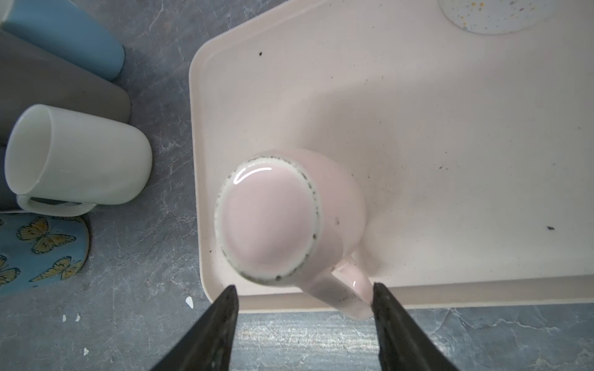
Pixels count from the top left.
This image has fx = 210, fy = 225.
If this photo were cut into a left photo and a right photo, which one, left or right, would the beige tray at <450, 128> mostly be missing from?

Left

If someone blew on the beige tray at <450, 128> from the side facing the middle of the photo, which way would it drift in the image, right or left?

Right

